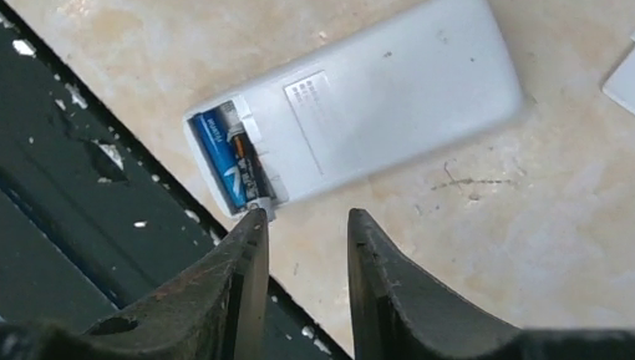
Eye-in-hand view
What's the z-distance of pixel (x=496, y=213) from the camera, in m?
The camera is 0.228 meters from pixel (x=496, y=213).
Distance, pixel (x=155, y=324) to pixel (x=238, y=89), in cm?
I'd say 15.3 centimeters.
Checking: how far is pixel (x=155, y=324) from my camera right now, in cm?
It's 7.4 centimeters away.
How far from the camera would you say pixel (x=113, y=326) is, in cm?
About 7.3 centimeters from the camera.
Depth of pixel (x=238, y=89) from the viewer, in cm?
Somewhere near 21.6 centimeters.
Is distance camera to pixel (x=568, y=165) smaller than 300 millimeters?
yes
